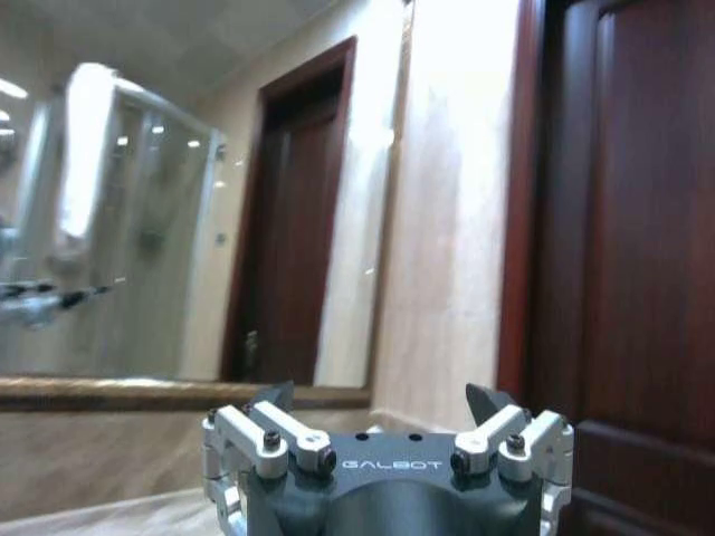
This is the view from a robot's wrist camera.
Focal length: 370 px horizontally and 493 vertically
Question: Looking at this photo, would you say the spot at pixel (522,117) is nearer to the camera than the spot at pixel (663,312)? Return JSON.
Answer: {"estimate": false}

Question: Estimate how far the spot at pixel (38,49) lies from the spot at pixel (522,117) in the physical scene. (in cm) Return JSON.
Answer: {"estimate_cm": 111.0}

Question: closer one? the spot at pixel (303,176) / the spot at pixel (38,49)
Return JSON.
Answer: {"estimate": "spot at pixel (38,49)"}

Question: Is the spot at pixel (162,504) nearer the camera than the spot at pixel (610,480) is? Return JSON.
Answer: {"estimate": true}

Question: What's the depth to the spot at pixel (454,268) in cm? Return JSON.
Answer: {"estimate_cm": 113.0}

